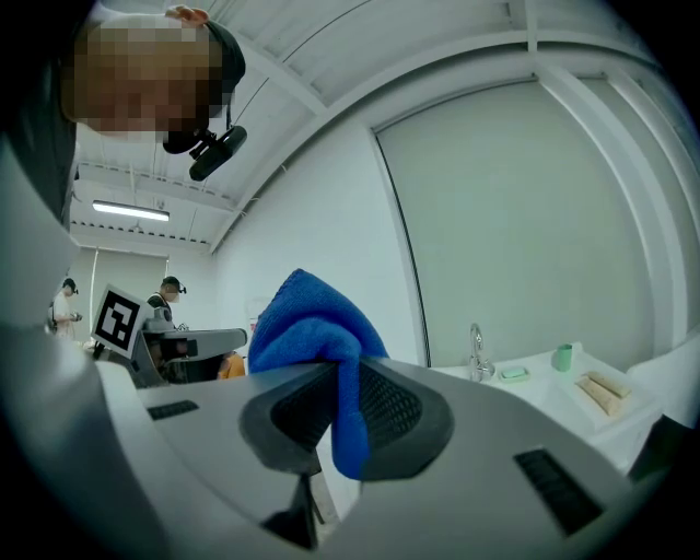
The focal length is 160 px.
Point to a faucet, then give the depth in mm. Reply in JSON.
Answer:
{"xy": [476, 349], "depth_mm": 558}

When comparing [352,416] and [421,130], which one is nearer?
[352,416]

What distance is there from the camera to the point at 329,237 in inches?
46.92

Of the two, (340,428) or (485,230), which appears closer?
(340,428)

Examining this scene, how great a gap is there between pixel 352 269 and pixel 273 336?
0.95m

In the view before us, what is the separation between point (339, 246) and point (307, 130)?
129.6 cm

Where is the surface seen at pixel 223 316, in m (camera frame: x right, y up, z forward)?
(-2.459, -0.781, 2.693)

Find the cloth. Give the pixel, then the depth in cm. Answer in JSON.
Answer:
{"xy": [318, 323], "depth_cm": 10.0}

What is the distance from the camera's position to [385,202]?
3.147 ft

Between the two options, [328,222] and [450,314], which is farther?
[328,222]

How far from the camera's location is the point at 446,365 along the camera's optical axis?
0.80 m

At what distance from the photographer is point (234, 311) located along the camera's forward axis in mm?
2292

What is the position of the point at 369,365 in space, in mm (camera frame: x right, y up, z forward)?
(11, -53, 90)

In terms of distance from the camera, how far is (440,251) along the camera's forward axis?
89.6cm

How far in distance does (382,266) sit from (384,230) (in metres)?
0.22

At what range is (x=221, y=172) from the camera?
1.62 m

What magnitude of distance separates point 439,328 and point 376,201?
0.86m

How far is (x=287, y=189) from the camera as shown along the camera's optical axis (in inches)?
64.32

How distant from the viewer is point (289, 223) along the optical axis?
1.53 m
